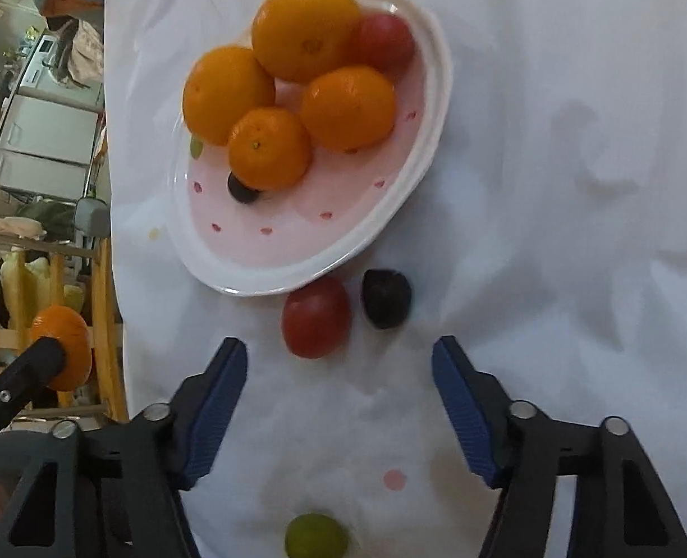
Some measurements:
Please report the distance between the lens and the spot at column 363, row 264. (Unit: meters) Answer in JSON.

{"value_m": 0.152}

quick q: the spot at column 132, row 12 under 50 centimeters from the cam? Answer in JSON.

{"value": true}

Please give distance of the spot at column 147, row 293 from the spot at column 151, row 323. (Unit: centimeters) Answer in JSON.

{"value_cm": 2.1}

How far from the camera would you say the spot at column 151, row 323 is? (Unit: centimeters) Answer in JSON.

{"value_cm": 21.8}

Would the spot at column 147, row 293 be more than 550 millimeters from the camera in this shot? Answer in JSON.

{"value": false}

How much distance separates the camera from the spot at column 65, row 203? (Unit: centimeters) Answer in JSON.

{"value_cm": 162.0}

